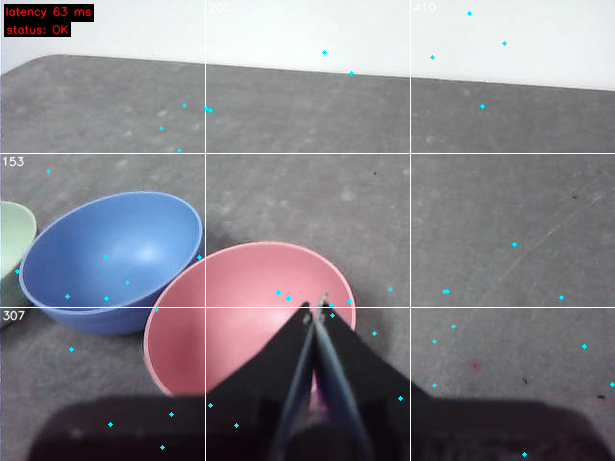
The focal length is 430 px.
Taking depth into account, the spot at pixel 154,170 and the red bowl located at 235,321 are 300mm apart.
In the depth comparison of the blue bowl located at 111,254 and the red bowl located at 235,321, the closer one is the red bowl.
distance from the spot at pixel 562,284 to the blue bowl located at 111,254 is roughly 433mm
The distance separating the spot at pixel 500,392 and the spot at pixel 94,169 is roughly 551mm.
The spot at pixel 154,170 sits 581mm from the camera.
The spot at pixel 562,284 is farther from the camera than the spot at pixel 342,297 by 75mm.
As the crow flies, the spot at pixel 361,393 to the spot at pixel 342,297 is 248mm.
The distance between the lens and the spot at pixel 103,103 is 737mm.
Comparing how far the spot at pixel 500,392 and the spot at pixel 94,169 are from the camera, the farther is the spot at pixel 94,169.
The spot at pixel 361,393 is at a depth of 80mm.
